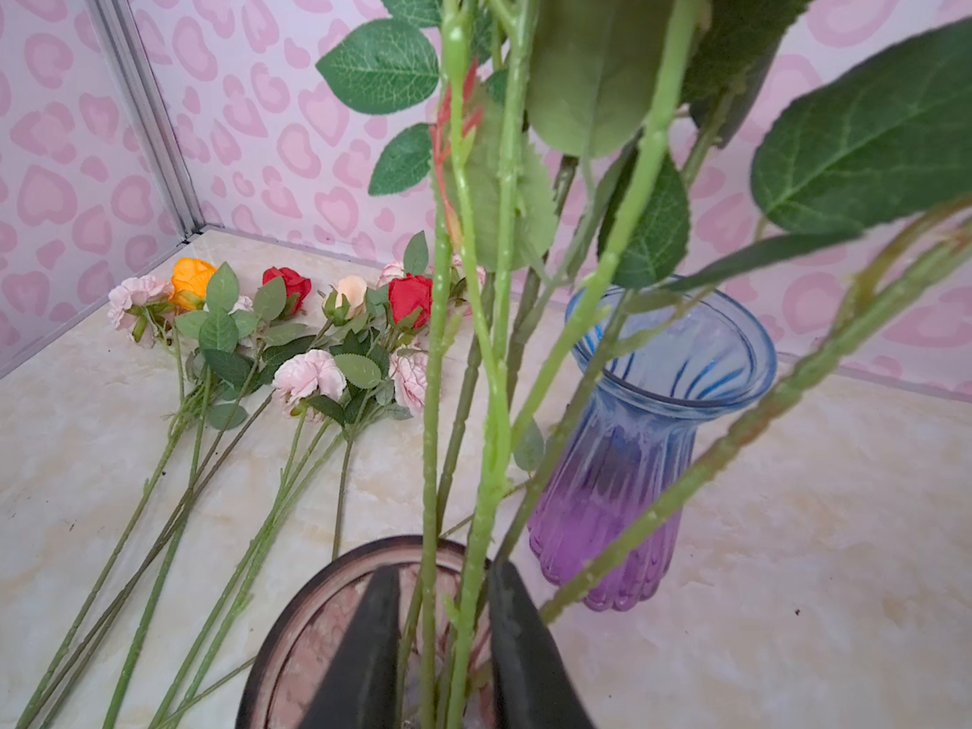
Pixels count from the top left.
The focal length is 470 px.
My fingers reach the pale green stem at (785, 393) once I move 7.9 cm right, 2.6 cm up and 2.6 cm forward.
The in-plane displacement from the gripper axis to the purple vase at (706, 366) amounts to 14.8 cm right and 5.0 cm down.
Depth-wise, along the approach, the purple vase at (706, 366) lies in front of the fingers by 15.8 cm.
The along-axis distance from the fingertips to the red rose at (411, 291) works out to 37.8 cm.
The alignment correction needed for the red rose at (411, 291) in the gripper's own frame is 2.6 cm left and 10.2 cm down.
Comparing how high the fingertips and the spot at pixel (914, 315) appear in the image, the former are lower.
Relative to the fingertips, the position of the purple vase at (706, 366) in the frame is higher.
